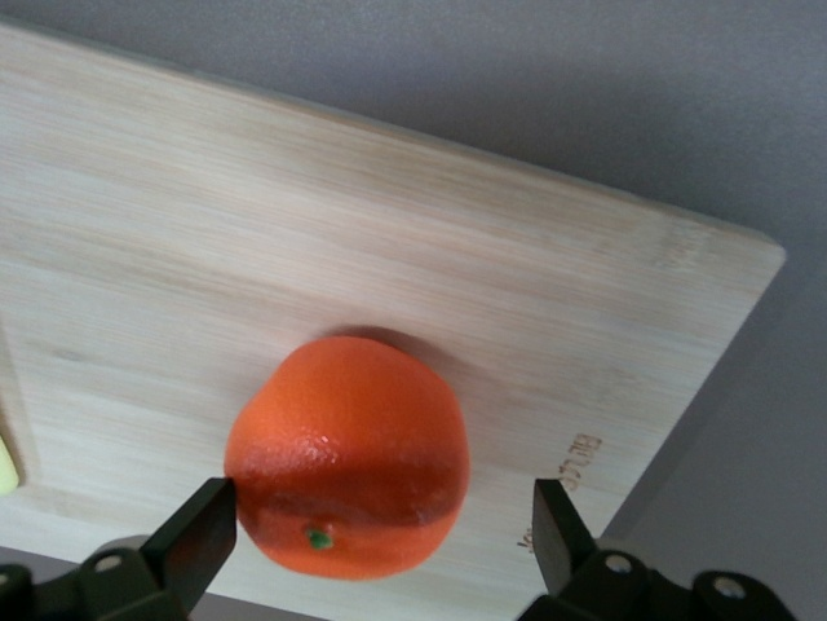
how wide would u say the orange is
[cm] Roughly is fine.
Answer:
around 7 centimeters
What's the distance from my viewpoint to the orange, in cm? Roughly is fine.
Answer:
around 13 centimeters
